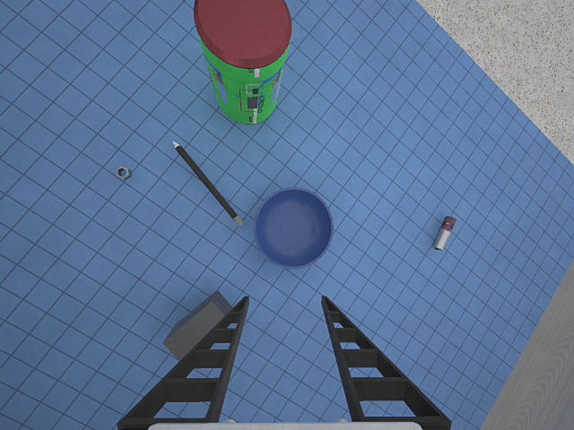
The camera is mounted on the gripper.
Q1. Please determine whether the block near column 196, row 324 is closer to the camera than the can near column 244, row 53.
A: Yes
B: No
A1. B

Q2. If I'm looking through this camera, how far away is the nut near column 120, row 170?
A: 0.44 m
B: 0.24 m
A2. B

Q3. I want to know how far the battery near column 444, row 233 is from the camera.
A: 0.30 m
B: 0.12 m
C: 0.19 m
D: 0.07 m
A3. A

